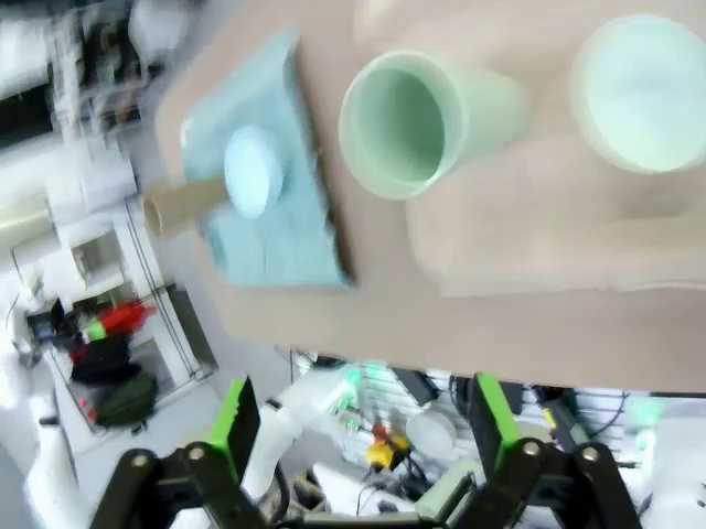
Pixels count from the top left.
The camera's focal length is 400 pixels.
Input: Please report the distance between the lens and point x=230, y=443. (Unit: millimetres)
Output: 102 mm
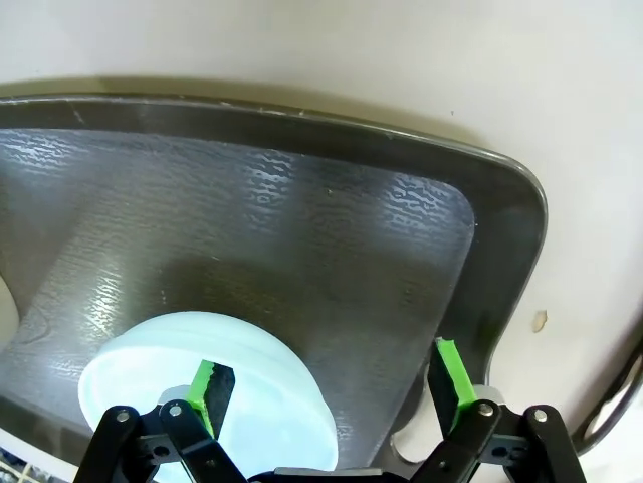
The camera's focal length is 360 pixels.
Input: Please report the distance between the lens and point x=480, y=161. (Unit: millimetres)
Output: 110 mm
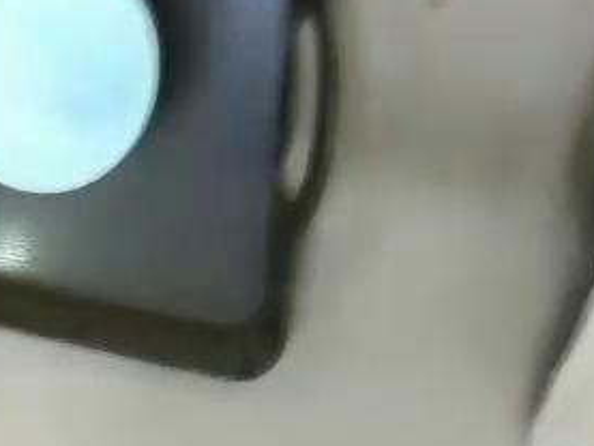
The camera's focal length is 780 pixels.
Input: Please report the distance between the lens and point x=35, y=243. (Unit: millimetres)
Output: 423 mm
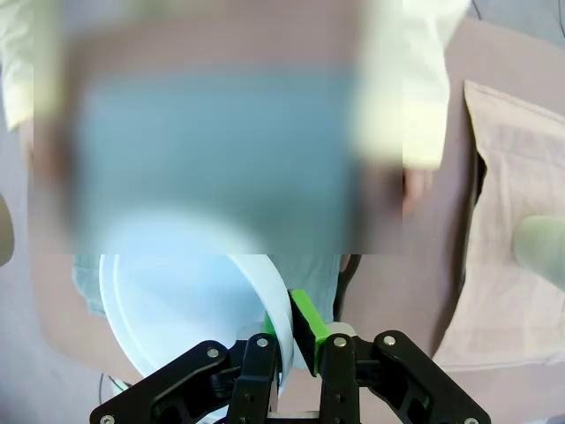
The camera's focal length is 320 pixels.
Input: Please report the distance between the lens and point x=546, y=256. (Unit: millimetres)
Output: 245 mm
